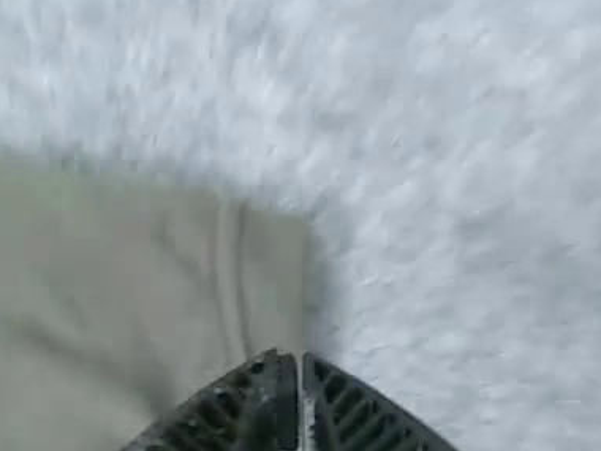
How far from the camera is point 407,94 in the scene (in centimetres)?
22.2

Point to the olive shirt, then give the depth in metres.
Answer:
(19, 317), 0.210 metres

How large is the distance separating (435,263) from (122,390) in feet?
0.337

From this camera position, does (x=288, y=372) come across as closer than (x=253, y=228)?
Yes

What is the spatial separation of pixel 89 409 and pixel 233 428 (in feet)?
0.376

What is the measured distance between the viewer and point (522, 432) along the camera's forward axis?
230 mm

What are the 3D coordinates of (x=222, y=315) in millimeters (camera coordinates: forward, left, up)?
(216, 23, -27)

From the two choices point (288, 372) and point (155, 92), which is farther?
point (155, 92)

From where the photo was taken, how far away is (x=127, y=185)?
0.700 feet

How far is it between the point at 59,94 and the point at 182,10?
4.2cm

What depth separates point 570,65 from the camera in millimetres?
229

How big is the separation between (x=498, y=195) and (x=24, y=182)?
0.143 m

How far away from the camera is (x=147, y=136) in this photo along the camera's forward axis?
0.702ft

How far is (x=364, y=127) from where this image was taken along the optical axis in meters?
0.220

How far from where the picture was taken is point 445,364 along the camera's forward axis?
0.740 feet

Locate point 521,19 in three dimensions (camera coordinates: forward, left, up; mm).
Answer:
(226, -69, 64)

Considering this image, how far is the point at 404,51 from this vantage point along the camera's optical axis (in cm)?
22.1
